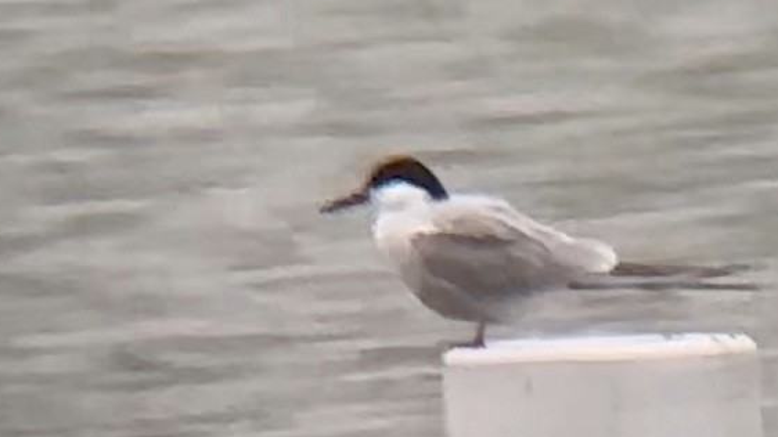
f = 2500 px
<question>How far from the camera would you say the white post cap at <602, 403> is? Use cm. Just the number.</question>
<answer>177.1</answer>
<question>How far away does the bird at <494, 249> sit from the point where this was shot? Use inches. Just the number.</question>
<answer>74.9</answer>
